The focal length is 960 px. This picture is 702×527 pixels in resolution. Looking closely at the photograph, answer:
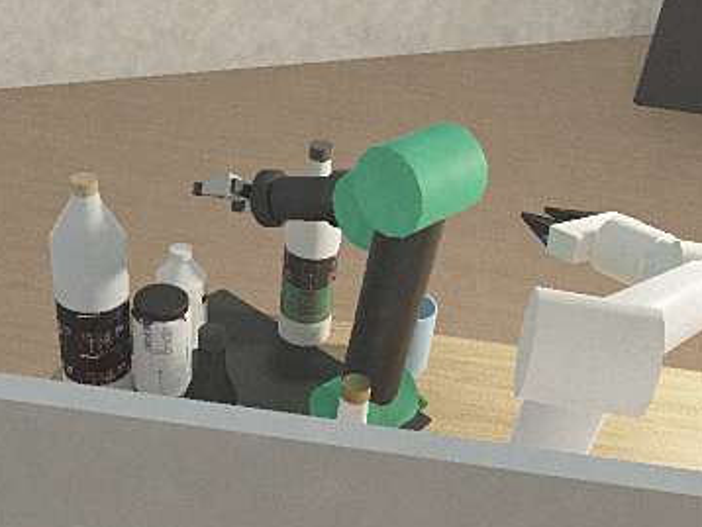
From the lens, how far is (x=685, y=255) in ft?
3.388

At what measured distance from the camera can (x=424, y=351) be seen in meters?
1.351

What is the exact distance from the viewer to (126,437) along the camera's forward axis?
0.512 metres

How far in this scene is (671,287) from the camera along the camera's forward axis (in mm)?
876

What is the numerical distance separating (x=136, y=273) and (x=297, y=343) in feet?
4.306

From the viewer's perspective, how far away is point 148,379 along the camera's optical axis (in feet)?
4.042

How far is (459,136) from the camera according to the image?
3.122 feet

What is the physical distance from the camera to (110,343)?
1192 millimetres

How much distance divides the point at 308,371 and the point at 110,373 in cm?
27.9

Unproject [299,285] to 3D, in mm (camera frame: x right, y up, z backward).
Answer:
(-73, -31, -1341)

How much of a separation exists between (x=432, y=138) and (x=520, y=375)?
0.287 meters

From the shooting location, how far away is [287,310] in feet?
4.512

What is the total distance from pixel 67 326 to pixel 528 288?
1.792m

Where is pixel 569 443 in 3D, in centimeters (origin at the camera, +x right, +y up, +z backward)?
(18.0, -14.8, -77.9)

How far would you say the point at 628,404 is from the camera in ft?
2.354

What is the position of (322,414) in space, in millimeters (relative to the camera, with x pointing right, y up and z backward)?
(-34, -179, -1129)
